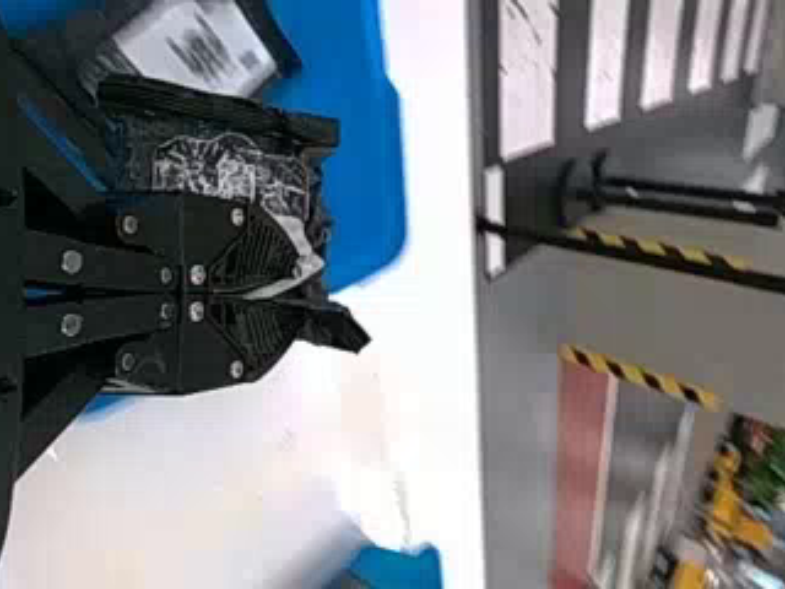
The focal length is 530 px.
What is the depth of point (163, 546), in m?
0.365
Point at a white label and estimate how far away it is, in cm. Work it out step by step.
Position in the image: (192, 45)
Edges: (125, 28), (272, 57)
Apparent size = √((272 - 125)² + (57 - 28)²) = 150 px
Real size ≈ 8.0 cm
Depth = focal length × real size / apparent size = 530 × 8.0 / 150 = 28.3 cm
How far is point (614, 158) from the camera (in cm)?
285.7
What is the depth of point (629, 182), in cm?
262.5
